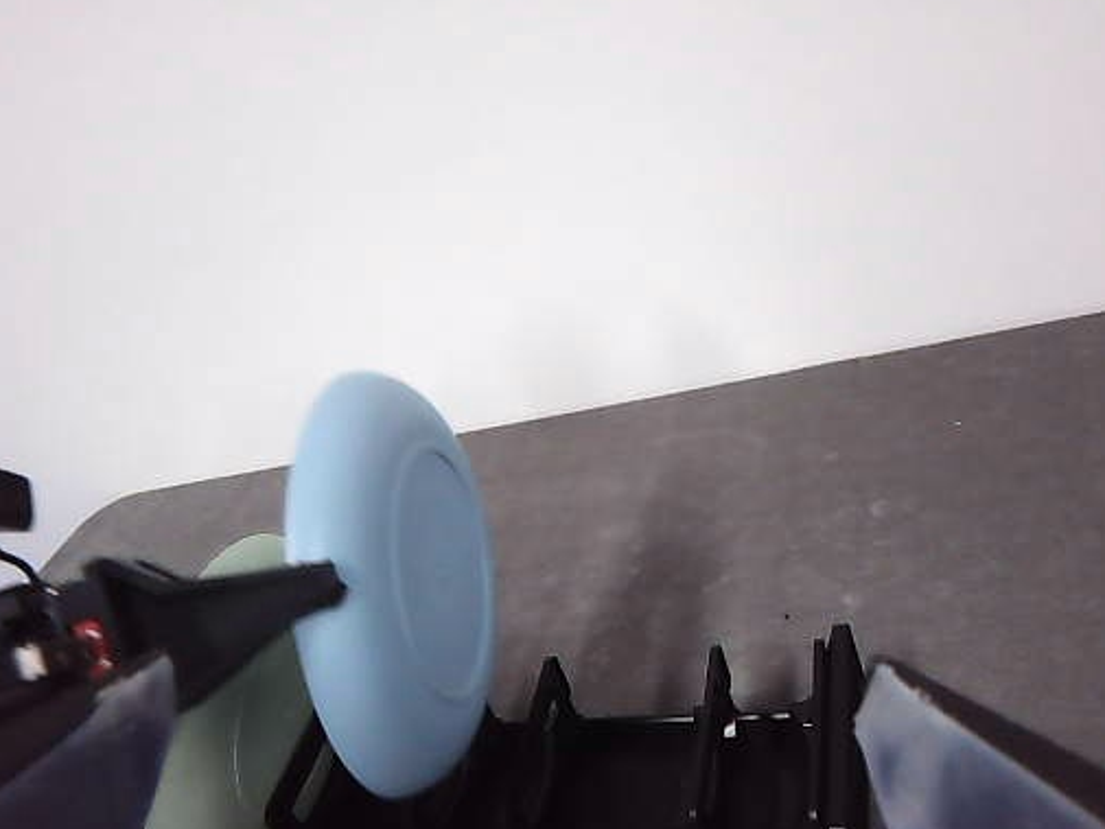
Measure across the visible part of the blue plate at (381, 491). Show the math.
Actual span ≈ 18.5 cm
Opposite edges: (374, 374), (410, 793)
Span in pixels = √((410 - 374)² + (793 - 374)²) = 421 px
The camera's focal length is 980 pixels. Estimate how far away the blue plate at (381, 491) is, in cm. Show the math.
Distance from the camera = focal length · actual span / span in pixels = 980 · 18.5 / 421 = 43.1 cm
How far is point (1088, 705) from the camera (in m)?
0.49
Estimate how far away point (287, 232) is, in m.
0.88
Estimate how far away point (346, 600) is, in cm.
39.5
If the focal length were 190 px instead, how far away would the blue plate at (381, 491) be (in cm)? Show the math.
Distance from the camera = focal length · actual span / span in pixels = 190 · 18.5 / 421 = 8.3 cm
